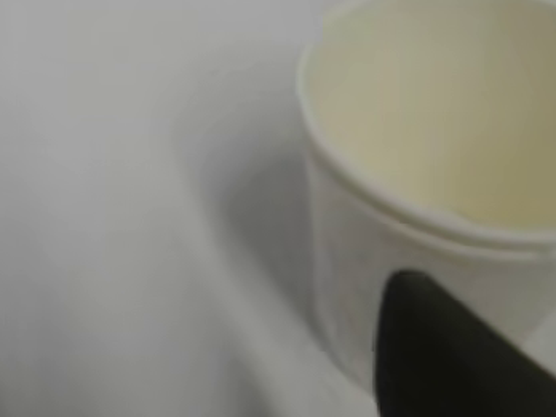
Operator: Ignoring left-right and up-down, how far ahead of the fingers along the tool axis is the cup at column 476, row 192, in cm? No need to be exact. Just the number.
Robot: 10
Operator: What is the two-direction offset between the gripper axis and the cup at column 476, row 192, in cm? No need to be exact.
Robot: 8 right and 3 down
